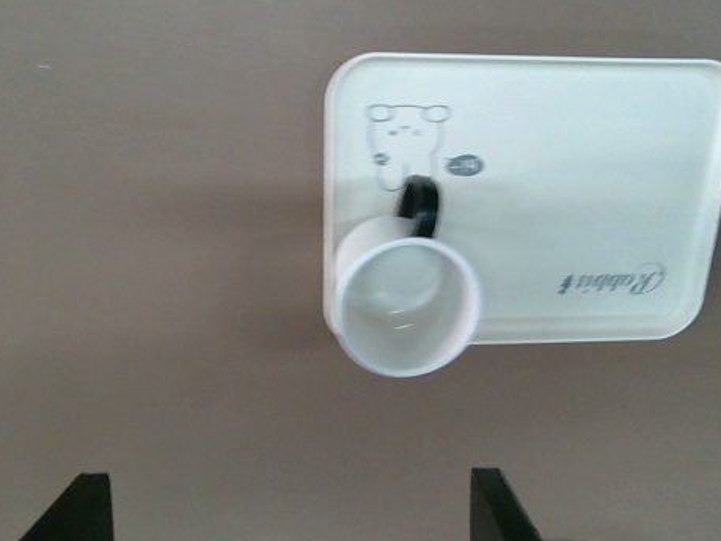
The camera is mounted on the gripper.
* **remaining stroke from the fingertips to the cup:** 31.5 cm
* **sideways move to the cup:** 6.8 cm right
